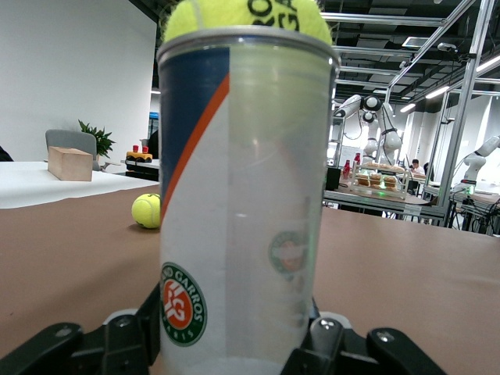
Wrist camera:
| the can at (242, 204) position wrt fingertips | right: 0.7 cm / up: 6.4 cm / back: 6.2 cm |
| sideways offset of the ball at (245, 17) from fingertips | right: 0.9 cm |
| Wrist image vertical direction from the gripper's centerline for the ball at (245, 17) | up |
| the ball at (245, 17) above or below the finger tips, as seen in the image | above |
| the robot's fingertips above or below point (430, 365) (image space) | above |
